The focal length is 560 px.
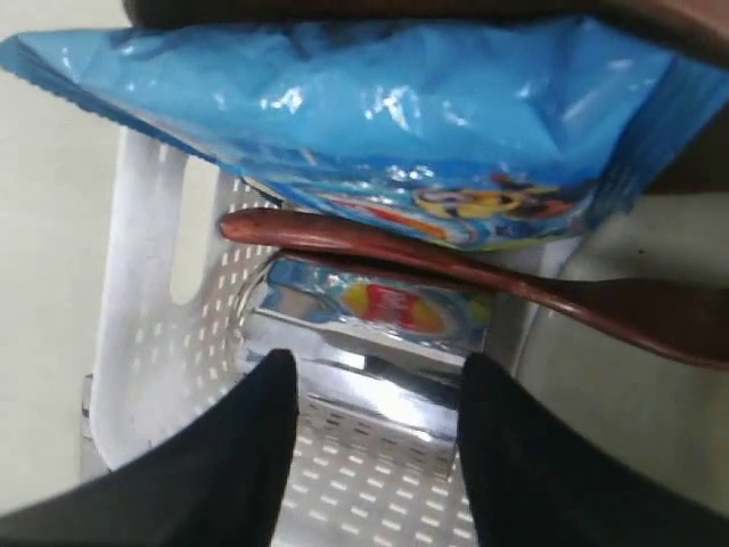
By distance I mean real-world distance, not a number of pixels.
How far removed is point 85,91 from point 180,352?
0.101 m

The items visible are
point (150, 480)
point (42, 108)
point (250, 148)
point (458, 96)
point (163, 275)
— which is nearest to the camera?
point (150, 480)

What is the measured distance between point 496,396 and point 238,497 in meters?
0.045

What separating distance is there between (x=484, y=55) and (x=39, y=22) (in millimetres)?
260

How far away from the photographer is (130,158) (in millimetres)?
150

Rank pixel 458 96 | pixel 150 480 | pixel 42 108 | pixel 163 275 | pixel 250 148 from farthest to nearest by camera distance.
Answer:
pixel 42 108 → pixel 163 275 → pixel 250 148 → pixel 458 96 → pixel 150 480

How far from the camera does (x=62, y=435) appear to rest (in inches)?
11.78

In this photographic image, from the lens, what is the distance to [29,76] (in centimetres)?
11.2

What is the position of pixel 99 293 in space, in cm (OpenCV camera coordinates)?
(-13.0, 2.1, 27.8)

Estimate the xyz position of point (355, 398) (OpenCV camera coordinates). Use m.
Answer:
(-0.002, 0.045, 0.172)

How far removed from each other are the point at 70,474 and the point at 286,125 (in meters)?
0.284

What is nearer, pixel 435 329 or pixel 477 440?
pixel 477 440

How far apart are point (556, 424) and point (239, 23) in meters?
0.092

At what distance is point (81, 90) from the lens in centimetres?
11.2

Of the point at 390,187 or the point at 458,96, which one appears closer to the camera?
the point at 458,96

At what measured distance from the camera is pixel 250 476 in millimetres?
80

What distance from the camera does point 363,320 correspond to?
174 millimetres

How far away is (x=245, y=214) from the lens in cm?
18.7

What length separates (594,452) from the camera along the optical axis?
3.14 inches

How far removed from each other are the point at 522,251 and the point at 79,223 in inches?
8.29

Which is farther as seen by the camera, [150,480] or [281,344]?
[281,344]

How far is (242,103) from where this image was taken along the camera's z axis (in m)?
0.101

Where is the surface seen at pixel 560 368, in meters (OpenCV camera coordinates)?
(0.072, 0.043, 0.206)
